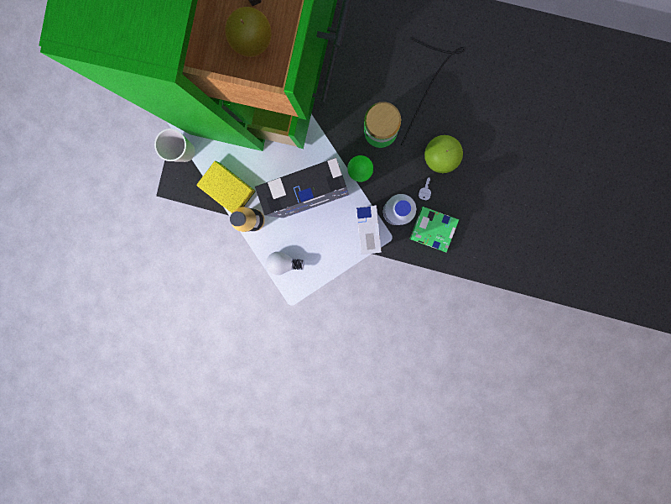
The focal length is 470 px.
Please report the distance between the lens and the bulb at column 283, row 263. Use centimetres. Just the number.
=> 103.6
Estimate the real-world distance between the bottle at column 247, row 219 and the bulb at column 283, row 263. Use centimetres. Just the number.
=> 13.5
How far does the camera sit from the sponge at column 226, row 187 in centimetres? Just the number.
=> 105.0
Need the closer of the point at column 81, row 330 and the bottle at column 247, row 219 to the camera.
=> bottle at column 247, row 219
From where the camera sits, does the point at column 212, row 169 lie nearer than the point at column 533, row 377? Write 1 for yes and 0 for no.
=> 1
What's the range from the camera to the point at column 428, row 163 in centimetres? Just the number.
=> 101.2
